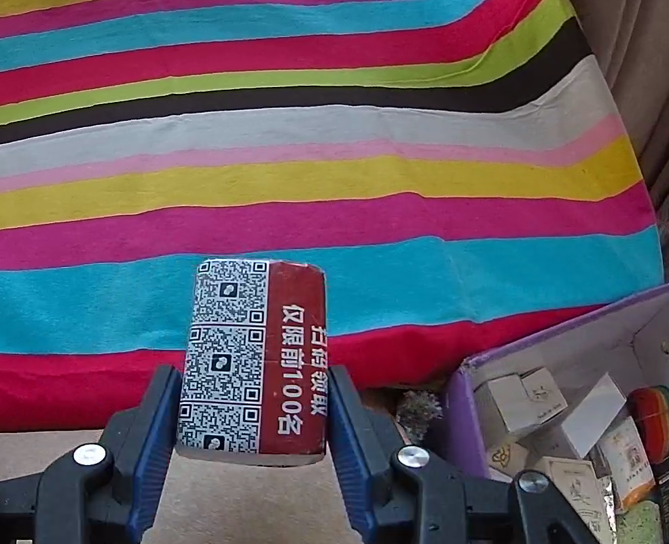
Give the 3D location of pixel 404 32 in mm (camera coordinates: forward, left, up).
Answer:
(452, -99, 289)

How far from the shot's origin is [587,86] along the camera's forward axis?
33.8 centimetres

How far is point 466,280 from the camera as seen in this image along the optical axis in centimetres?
26.1

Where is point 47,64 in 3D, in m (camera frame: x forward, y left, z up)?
(0.375, 0.336, 0.259)

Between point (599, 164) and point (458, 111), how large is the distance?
15.6 centimetres

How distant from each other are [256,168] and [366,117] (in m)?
0.125

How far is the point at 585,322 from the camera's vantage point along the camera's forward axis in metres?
0.253

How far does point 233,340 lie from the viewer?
0.106m

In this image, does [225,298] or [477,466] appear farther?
[477,466]

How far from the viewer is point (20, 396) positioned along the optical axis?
17.0cm

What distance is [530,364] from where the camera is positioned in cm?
27.5

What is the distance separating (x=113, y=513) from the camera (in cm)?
5.8

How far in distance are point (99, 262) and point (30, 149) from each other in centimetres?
17.8

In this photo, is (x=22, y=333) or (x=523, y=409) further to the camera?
(x=523, y=409)

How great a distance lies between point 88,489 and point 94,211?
0.247 meters

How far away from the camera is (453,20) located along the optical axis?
1.474 feet

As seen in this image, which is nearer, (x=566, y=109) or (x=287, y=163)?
(x=287, y=163)

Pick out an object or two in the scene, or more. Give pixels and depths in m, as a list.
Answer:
- small red pack (256, 360): 0.104 m
- multicoloured striped cloth (228, 150): 0.312 m
